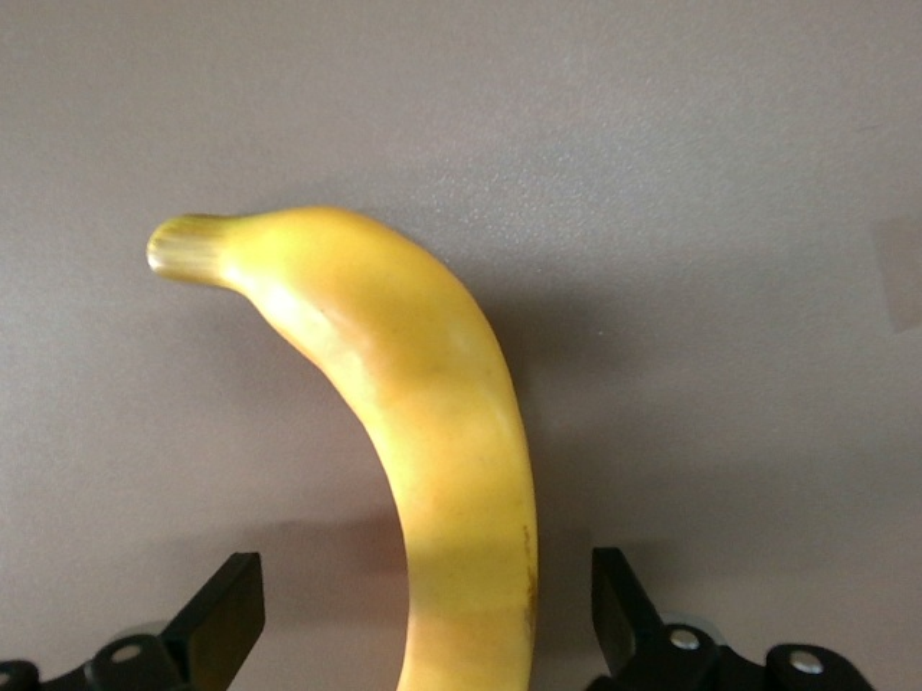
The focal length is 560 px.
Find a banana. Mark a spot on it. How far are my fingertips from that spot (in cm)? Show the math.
Where the fingertips would meet: pixel (430, 562), depth ≈ 16.4 cm
Banana: pixel (432, 461), depth ≈ 12.1 cm
Ahead = object depth − fingertip depth = 12.1 − 16.4 = -4.3 cm
Right of the fingertips ≈ 0.3 cm
Down from the fingertips ≈ -3.8 cm
Distance = √(ahead² + right² + down²) = √((-4.3)² + 0.3² + (-3.8)²) = 5.7 cm
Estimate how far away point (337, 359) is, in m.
0.12
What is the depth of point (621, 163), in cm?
14.2
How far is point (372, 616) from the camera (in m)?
0.16
